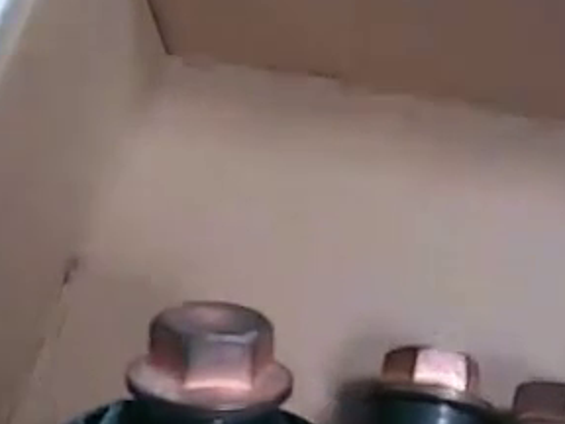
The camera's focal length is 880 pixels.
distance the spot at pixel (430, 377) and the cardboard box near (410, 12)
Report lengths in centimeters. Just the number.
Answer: 6.7
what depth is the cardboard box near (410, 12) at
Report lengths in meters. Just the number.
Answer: 0.164
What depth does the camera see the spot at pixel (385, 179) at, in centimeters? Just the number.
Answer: 17.9
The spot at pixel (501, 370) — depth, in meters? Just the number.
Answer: 0.158
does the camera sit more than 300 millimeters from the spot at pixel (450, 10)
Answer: No
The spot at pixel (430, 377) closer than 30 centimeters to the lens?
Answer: Yes
